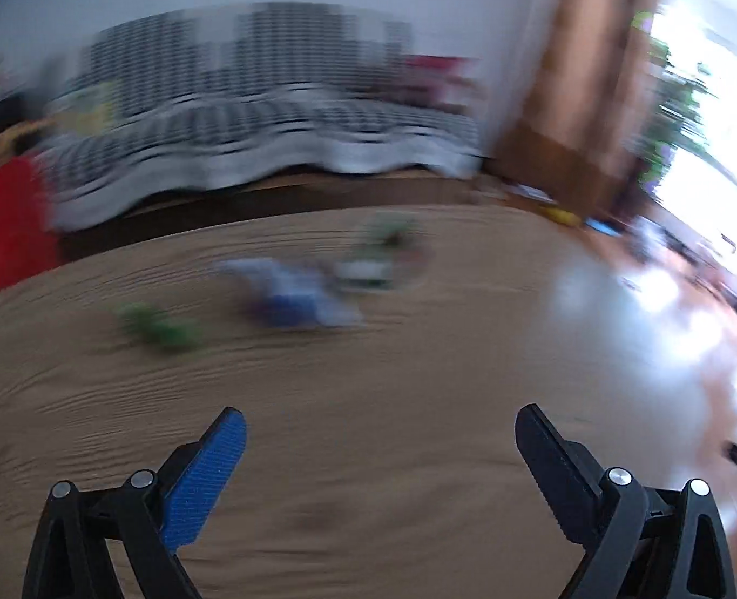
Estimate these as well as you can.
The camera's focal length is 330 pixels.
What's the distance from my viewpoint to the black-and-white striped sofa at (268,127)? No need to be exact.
782mm
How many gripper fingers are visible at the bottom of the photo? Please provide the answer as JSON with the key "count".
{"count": 2}
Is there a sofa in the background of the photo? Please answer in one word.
Yes
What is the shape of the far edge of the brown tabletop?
The far edge of the brown tabletop is curved.
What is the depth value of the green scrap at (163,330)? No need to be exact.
262mm
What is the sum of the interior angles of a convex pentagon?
The interior angles of a convex pentagon sum to 540 degrees.
